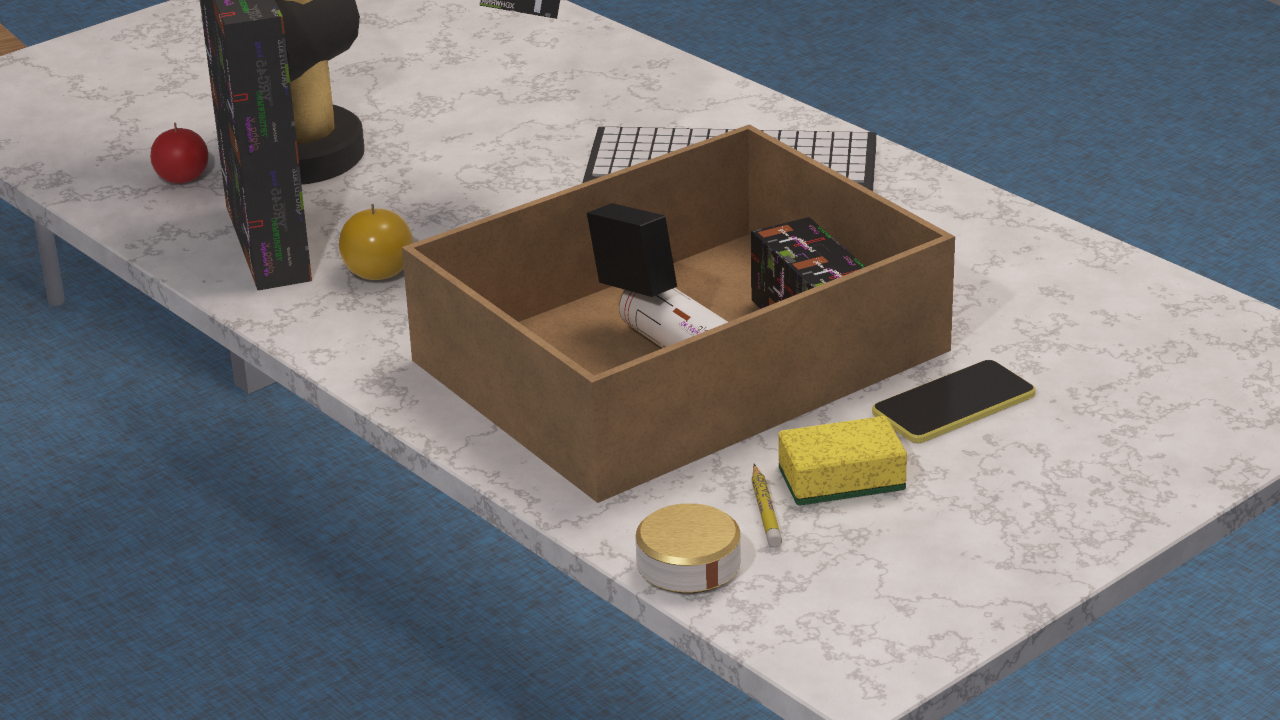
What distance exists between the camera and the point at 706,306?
2.41 metres

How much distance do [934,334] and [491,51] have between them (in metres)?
0.84

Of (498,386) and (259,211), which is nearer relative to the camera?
(498,386)

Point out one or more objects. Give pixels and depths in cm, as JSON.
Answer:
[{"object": "sponge", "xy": [842, 460], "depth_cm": 211.3}]

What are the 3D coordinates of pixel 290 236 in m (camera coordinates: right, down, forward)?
(-0.340, -0.120, 2.451)

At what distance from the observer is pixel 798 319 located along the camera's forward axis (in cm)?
219.2

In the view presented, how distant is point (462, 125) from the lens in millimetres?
2775

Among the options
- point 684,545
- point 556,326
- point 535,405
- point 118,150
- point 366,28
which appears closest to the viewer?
point 684,545

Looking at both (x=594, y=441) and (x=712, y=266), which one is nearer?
(x=594, y=441)

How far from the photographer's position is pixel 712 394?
2166 millimetres

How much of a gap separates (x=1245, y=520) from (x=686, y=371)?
0.49 meters

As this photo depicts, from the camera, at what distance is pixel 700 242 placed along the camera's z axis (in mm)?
2497

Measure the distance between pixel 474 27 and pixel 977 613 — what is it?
1.26 metres

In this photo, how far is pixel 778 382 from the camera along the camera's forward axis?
221.0 cm

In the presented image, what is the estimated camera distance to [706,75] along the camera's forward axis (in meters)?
2.87

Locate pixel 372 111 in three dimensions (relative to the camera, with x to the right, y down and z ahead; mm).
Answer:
(-298, -277, 2813)

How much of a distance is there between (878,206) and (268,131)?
580mm

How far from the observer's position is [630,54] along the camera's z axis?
292.4 cm
